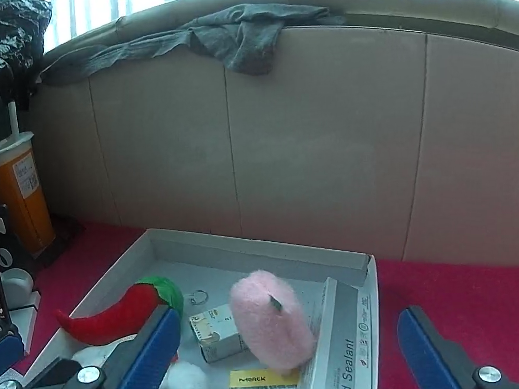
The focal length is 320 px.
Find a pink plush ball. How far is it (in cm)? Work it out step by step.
Location: (275, 324)
Opposite edges: (240, 337), (302, 306)
Size in the image = sqrt((302 - 240)^2 + (337 - 306)^2) = 69 px
Real size ≈ 4.6 cm
Depth = focal length * real size / size in the image = 320 * 4.6 / 69 = 21.3 cm
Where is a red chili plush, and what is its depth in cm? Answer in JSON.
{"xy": [111, 316], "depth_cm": 23.7}
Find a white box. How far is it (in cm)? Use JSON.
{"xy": [241, 244], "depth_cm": 33.3}
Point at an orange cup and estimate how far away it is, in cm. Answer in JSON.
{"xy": [17, 192], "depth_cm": 29.8}
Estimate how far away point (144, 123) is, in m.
0.34
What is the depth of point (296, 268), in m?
0.33
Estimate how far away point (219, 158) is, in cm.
34.9
